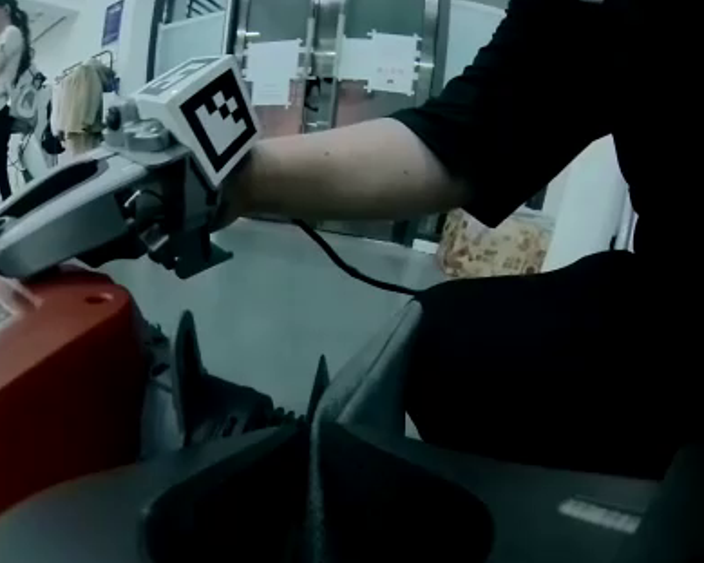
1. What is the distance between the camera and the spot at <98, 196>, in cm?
Around 11.1 centimeters.
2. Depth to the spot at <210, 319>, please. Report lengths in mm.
809 millimeters, roughly.
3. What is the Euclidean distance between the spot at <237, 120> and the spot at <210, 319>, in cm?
About 77.8 centimeters, straight-line.
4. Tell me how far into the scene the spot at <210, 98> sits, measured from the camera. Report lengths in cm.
It's roughly 14.7 centimeters from the lens.
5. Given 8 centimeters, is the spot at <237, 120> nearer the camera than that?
no
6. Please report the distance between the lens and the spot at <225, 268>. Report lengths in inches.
Close to 47.5 inches.
